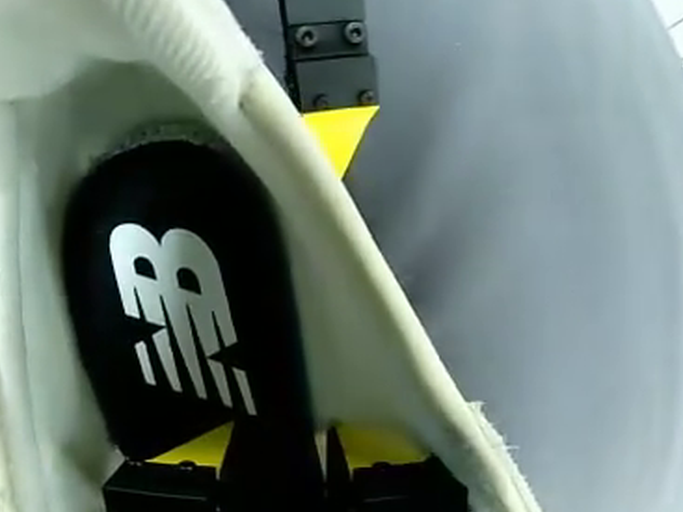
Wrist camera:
How far away from the viewer does the point at x=462, y=114 sit, in centimetres? Just the number.

15.8

What's nearer the camera in this picture, the point at x=562, y=45 or the point at x=328, y=149?

point at x=328, y=149

How much farther off is the point at x=475, y=274 than the point at x=287, y=43, in centimetres? Just the number.

7.0

